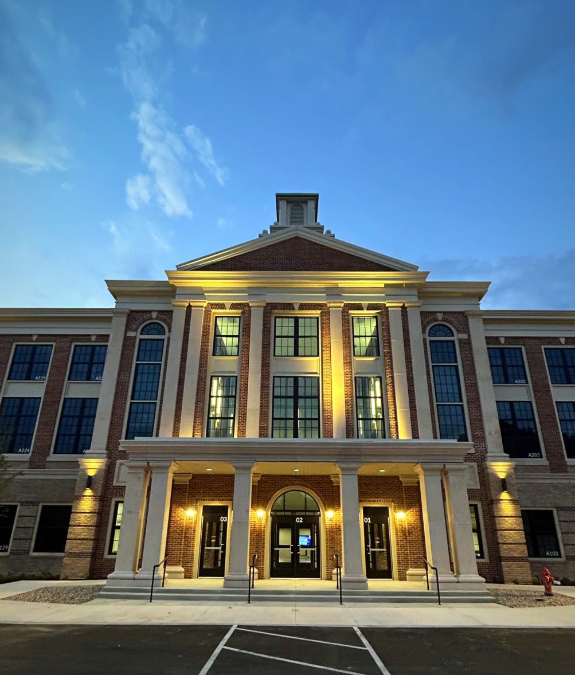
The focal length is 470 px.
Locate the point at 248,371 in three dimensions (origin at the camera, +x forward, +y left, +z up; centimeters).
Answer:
(2111, 177, -151)

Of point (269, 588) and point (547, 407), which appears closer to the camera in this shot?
point (269, 588)

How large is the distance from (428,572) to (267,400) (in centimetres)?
904

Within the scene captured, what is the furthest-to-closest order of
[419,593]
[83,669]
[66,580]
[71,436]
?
[71,436], [66,580], [419,593], [83,669]

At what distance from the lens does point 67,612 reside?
42.4 feet

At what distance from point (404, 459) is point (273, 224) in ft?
47.5

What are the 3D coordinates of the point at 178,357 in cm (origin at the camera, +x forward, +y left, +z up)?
(2135, 499, -90)

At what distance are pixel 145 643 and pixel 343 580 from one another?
25.1 feet

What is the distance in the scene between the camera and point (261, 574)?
1851 centimetres

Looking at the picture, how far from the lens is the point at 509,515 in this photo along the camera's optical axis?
1954 cm

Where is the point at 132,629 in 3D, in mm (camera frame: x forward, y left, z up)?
(11197, 3743, -7031)

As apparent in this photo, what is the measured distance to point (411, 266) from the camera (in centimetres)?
2337

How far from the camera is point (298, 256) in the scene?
23318 mm

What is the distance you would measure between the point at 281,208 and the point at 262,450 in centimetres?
1455

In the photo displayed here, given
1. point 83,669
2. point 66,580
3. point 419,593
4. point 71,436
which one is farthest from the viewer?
point 71,436

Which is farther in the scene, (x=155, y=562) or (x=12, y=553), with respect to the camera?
(x=12, y=553)

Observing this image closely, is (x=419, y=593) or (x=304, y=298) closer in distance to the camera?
(x=419, y=593)

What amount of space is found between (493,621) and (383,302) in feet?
45.0

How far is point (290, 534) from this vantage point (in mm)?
19399

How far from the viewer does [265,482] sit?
19874 mm

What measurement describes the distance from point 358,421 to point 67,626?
42.4 feet

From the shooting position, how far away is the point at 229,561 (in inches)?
651

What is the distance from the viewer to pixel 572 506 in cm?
2180
